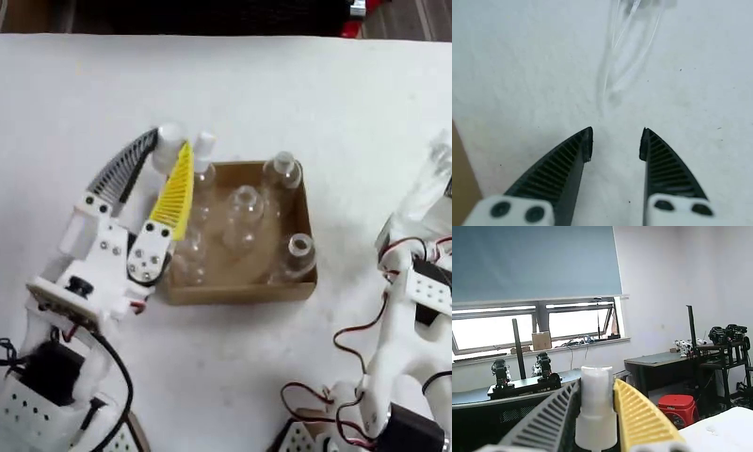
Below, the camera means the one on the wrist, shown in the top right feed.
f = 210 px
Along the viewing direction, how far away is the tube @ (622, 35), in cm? The camera is 20.6 centimetres from the tube @ (622, 35).
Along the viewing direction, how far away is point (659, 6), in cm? The camera is 21.1 centimetres from point (659, 6).
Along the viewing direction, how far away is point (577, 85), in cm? The camera is 19.5 centimetres from point (577, 85).
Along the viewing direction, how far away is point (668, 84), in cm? The camera is 18.8 centimetres from point (668, 84).
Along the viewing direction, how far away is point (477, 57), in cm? The camera is 21.3 centimetres from point (477, 57).
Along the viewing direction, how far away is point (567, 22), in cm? The camera is 21.5 centimetres from point (567, 22).
